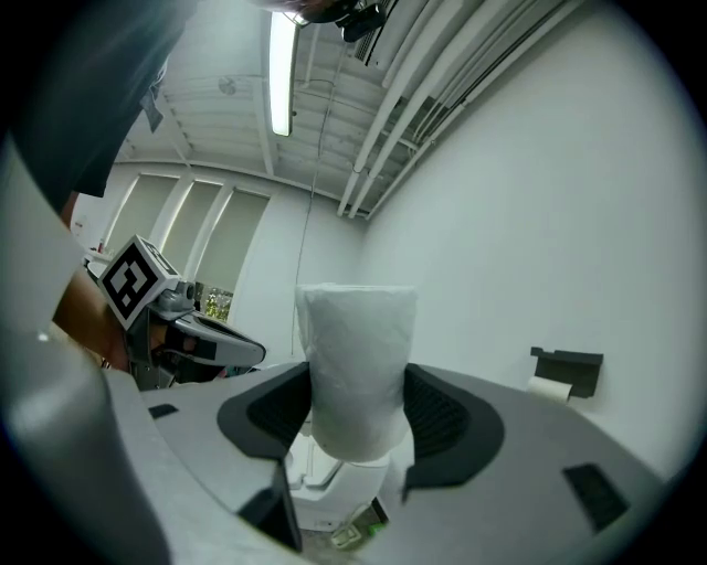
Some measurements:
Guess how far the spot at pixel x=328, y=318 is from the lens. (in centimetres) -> 9.3 cm
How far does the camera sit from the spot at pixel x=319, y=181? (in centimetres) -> 228.3 cm
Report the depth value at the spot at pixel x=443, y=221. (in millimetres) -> 871 mm
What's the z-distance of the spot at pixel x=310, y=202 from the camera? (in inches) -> 95.6 in
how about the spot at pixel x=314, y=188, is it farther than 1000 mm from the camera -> yes
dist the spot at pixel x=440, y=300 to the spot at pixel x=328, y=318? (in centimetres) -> 78.1 cm
